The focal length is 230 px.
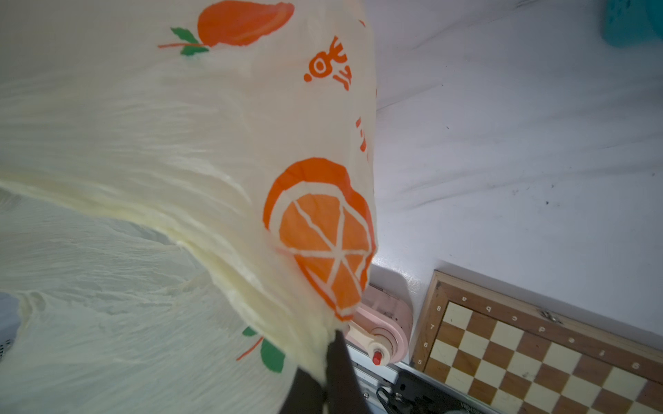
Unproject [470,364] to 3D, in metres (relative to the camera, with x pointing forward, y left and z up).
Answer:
(0.278, -0.177, -0.187)

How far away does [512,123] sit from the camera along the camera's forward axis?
25.8 centimetres

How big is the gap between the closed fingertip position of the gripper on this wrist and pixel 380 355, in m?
0.198

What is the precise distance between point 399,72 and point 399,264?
23.4cm

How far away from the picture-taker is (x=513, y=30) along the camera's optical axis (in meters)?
0.246

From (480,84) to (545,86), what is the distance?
0.060 meters

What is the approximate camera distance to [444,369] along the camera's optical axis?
0.956 feet

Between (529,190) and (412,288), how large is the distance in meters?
0.176

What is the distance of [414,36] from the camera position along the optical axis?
27.8cm

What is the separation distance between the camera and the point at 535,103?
9.80 inches

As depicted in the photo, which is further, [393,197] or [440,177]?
[393,197]

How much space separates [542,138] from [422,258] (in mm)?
182

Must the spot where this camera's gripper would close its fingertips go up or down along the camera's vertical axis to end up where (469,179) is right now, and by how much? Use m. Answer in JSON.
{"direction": "up", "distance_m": 0.072}

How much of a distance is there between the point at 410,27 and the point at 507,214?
0.236 meters

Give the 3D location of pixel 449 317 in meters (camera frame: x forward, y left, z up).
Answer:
(0.280, -0.152, -0.135)

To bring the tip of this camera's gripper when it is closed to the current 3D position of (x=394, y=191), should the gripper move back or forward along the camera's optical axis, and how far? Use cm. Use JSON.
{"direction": "forward", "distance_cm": 21.5}

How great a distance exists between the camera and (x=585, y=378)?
240mm

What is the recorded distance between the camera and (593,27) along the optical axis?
226 mm

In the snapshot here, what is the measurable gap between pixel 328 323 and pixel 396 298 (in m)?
0.270

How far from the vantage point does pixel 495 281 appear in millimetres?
285

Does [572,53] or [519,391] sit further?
[519,391]

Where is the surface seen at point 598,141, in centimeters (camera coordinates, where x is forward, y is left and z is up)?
(23.6, -28.1, 5.3)

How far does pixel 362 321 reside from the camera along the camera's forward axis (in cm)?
27.9

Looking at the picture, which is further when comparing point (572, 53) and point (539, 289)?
point (539, 289)

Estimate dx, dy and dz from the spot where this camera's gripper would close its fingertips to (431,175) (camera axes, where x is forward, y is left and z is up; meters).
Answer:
(0.197, -0.136, 0.078)
